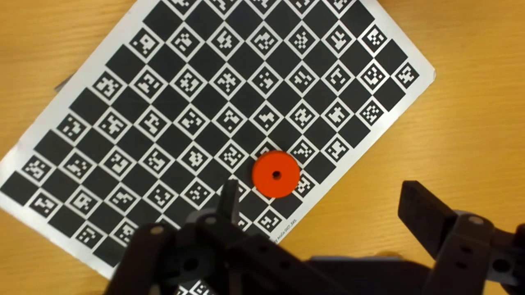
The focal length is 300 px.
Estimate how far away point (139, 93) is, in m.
0.217
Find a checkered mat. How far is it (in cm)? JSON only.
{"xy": [131, 98], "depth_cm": 21.7}
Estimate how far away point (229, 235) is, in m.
0.105
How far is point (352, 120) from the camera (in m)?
0.239
